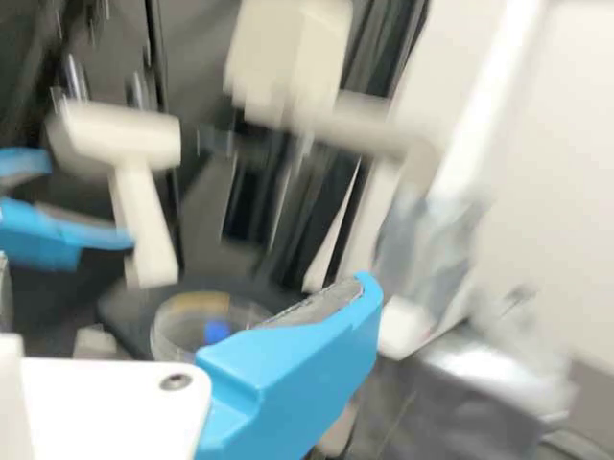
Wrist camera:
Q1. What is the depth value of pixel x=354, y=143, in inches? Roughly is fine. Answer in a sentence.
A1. The estimated depth of pixel x=354, y=143 from the camera is 10 in.

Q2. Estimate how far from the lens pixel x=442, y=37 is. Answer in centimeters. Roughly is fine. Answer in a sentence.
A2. The estimated depth of pixel x=442, y=37 from the camera is 101 cm.

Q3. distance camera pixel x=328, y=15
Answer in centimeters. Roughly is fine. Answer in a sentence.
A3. From the lens, pixel x=328, y=15 is about 30 cm away.

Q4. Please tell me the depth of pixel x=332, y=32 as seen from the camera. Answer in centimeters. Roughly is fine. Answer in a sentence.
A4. The camera is separated from pixel x=332, y=32 by 31 cm.

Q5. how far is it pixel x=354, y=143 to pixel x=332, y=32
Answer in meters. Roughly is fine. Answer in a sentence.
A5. distance from pixel x=354, y=143 to pixel x=332, y=32 is roughly 0.10 m

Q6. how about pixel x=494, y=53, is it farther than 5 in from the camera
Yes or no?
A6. Yes.

